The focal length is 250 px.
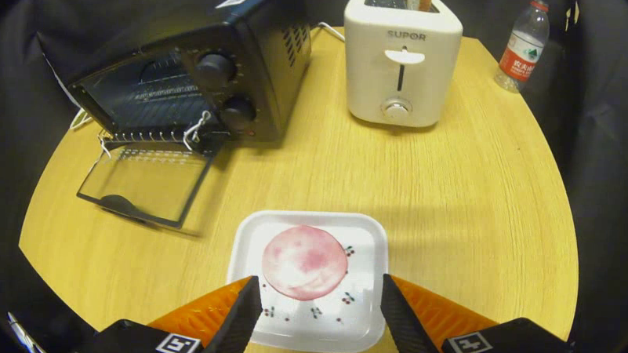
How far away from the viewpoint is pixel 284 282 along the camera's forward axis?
218 millimetres

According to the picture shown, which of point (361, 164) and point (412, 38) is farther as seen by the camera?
point (361, 164)

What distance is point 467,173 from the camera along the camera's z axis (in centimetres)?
27.1

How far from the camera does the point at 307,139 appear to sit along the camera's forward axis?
1.087ft

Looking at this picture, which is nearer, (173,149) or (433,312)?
(433,312)

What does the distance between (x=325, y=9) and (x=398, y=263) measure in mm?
637

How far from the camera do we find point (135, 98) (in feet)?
1.221

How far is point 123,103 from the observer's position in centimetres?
34.5

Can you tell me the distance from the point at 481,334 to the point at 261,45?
0.279 m

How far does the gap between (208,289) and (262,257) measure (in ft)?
0.245

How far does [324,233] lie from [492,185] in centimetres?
21.6

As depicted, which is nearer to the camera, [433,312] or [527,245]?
[433,312]

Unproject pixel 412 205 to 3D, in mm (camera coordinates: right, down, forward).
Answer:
(107, 37, 259)

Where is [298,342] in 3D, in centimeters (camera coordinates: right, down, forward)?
(-1.7, 17.1, 17.9)

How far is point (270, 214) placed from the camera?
0.849 feet

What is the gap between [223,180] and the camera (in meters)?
0.308

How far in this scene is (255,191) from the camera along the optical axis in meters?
0.294

